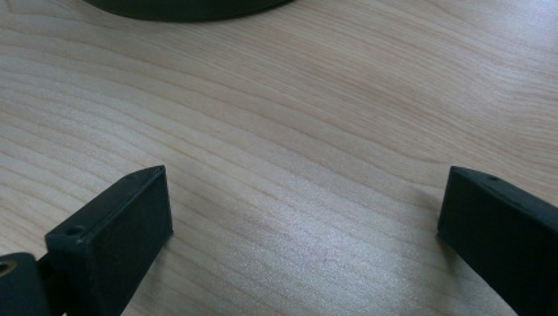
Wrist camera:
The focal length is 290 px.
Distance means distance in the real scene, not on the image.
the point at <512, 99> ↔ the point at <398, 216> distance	0.075 m
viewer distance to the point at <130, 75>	0.125 m
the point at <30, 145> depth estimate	0.111 m
